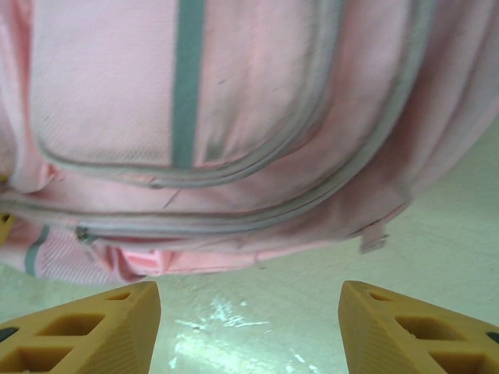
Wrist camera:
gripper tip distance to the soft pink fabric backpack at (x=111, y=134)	0.089 m
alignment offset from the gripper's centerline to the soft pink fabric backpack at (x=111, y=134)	left: 0.059 m, up: 0.033 m
